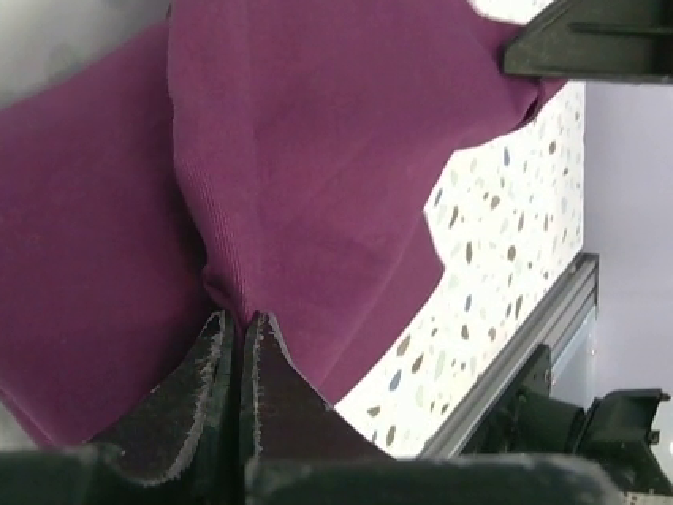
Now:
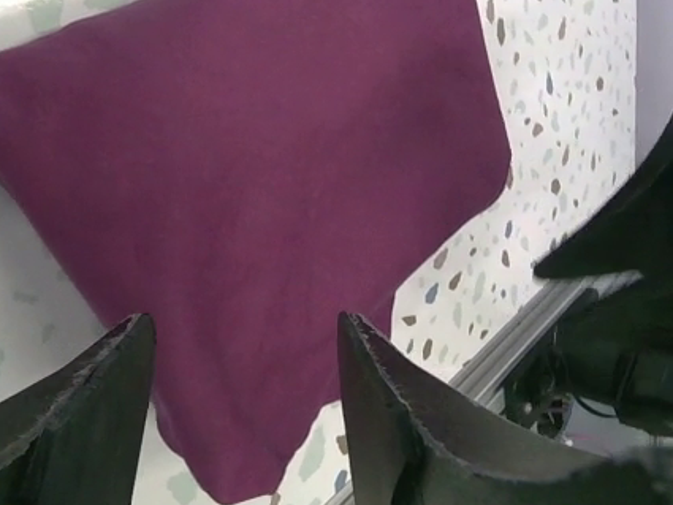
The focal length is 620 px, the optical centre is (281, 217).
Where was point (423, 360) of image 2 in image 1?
[386, 445]
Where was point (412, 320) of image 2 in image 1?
[376, 411]
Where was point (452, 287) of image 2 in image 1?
[414, 370]
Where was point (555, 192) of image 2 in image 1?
[510, 258]
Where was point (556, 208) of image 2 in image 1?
[512, 274]
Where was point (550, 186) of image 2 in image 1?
[506, 253]
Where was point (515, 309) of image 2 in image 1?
[474, 379]
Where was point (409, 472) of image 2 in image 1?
on the gripper
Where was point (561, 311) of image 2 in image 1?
[516, 372]
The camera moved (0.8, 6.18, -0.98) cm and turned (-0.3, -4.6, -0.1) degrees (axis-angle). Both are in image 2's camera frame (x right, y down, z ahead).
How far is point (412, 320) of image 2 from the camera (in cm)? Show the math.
Match in image 1: (376, 411)
Lens distortion: small
With the camera's turn undone = (376, 411) rotated by (0.3, 4.6, 0.1) degrees = (427, 411)
Shift in y = 411 − 320 = 91 px
Pixels from centre = 411 − 217 = 194 px
Depth = (focal length × move down − pixels from centre × move ahead) / shift = (620 × 6.18 − 194 × (-0.98)) / 91 = (3831.6 − (-190.12)) / 91 = 4021.72 / 91 = 44.2 cm
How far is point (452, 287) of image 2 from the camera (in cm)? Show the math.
Match in image 1: (414, 370)
Lens distortion: small
With the camera's turn undone = (414, 370) rotated by (0.3, 4.6, 0.1) degrees = (467, 370)
Shift in y = 370 − 287 = 83 px
Pixels from centre = 370 − 217 = 153 px
Depth = (focal length × move down − pixels from centre × move ahead) / shift = (620 × 6.18 − 153 × (-0.98)) / 83 = (3831.6 − (-149.94)) / 83 = 3981.54 / 83 = 48.0 cm
